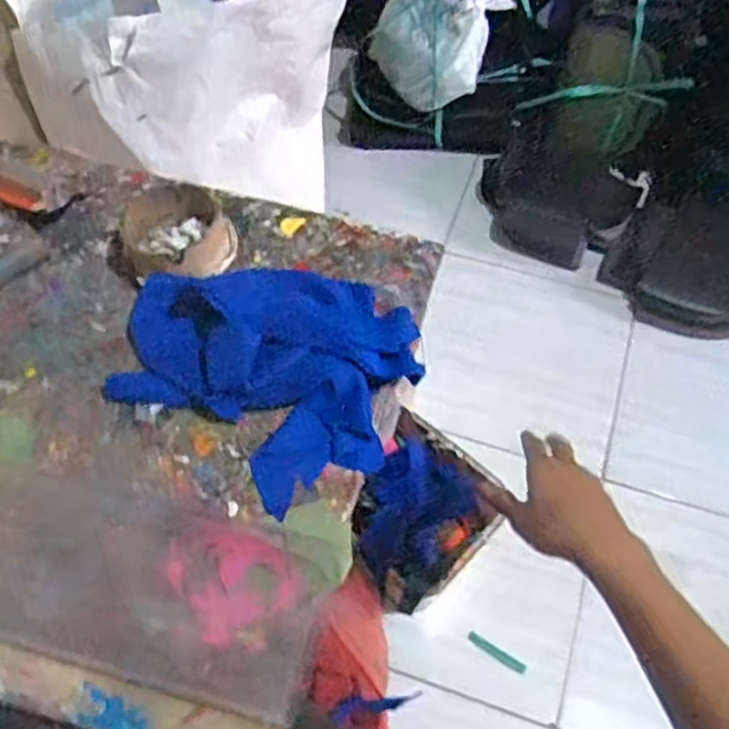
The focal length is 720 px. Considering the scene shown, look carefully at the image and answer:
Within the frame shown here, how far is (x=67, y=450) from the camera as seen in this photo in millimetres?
533

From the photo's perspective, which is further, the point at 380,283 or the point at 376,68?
the point at 376,68

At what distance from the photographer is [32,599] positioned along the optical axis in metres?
0.480

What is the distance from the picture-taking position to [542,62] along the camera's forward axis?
1459mm

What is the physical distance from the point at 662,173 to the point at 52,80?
1.098m

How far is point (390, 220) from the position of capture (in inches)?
61.84

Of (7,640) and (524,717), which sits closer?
(7,640)

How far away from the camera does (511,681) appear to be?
1.050 metres

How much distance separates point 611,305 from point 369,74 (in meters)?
0.713

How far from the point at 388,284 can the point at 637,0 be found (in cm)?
103.8

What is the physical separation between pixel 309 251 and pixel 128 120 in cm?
33.8

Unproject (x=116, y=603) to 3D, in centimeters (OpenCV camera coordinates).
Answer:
(-16.4, 15.8, 47.9)

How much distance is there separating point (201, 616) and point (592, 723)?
75.8 cm

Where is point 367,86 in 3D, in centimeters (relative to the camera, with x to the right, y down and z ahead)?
(0.6, -60.2, 155.2)

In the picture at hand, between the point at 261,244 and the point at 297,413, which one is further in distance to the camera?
the point at 261,244

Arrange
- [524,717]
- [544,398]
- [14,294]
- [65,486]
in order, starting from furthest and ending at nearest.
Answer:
[544,398] > [524,717] > [14,294] > [65,486]

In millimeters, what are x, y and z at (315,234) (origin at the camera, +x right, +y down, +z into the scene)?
(-44, -117, 647)

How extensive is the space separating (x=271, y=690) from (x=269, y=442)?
17.0 centimetres

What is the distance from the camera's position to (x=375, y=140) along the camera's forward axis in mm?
1601

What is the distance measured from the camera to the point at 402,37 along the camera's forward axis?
1.437 metres

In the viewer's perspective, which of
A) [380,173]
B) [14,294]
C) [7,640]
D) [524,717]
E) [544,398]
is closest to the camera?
[7,640]

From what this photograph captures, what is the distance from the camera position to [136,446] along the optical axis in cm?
53.5

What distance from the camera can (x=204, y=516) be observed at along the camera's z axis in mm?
503
